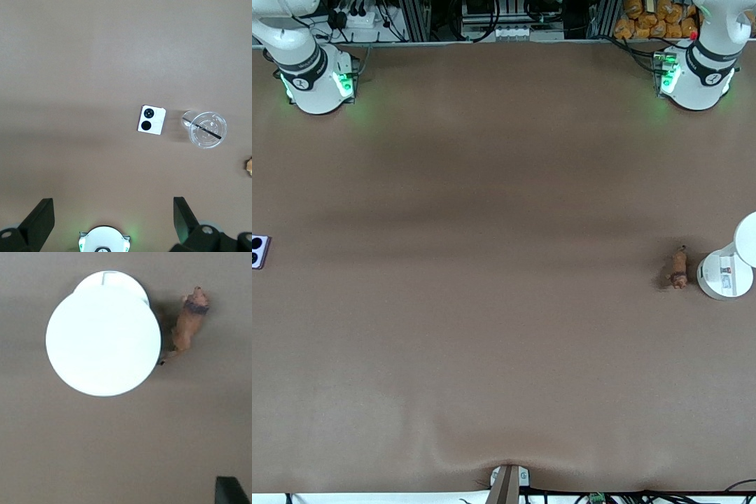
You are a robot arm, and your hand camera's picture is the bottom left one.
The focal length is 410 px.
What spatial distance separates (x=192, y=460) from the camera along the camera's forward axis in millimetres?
680

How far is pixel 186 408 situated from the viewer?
66.0cm

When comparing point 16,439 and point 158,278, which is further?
point 16,439

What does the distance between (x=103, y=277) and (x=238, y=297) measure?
208 millimetres

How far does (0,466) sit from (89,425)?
0.163m

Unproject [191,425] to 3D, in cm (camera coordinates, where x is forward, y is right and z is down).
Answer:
(66.6, 10.3, 7.5)

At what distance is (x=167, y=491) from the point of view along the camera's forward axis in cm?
69.2

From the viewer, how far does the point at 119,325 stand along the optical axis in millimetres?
416

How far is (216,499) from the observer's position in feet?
0.501

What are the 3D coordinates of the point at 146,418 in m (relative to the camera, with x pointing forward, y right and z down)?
(0.664, 0.032, 0.063)

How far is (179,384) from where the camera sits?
0.651m

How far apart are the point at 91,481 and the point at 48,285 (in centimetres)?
32.2

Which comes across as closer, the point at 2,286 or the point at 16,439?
the point at 2,286

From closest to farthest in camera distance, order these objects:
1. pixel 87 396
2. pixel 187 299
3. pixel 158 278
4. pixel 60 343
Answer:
pixel 60 343 < pixel 187 299 < pixel 158 278 < pixel 87 396

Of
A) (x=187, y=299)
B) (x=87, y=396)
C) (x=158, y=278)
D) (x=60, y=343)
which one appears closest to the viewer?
(x=60, y=343)

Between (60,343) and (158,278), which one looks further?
(158,278)

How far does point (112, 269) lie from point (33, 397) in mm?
235

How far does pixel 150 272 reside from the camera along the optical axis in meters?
0.611

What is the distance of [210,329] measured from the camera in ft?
2.071

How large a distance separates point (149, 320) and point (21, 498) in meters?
0.425

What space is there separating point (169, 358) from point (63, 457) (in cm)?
23.5

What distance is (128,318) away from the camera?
0.416m

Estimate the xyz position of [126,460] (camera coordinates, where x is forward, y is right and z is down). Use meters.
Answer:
(0.680, 0.000, 0.133)
